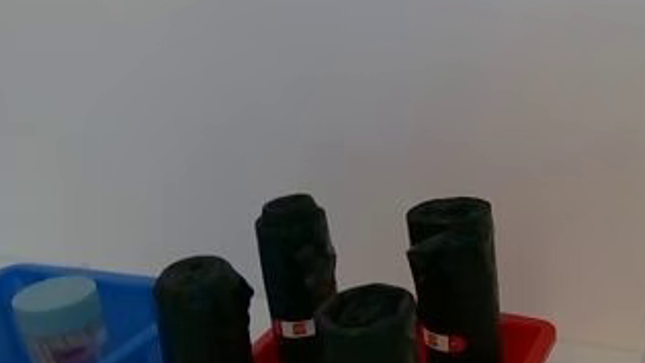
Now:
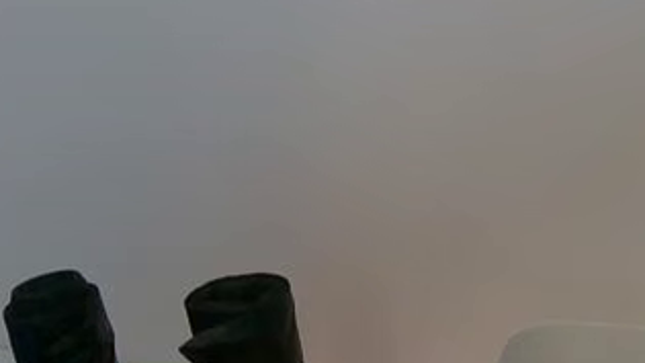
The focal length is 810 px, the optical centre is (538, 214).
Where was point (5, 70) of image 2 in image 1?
[215, 38]
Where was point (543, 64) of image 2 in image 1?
out of view
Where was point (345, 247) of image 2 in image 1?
[505, 192]
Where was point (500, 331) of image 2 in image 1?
[642, 269]
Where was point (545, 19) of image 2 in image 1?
out of view
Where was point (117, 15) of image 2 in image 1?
out of view
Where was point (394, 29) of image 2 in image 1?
out of view
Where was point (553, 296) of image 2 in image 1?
out of view
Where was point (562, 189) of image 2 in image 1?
out of view
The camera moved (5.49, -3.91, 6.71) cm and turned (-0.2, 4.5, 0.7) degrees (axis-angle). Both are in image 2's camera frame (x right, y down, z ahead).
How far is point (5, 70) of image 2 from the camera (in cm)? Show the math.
Same point in image 1: (215, 38)
Lens distortion: too large to triangulate
Depth by eye ≈ 52.7 cm
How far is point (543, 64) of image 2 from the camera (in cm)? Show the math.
Same point in image 1: out of view, so can't triangulate
Depth by eye ≈ 45.2 cm
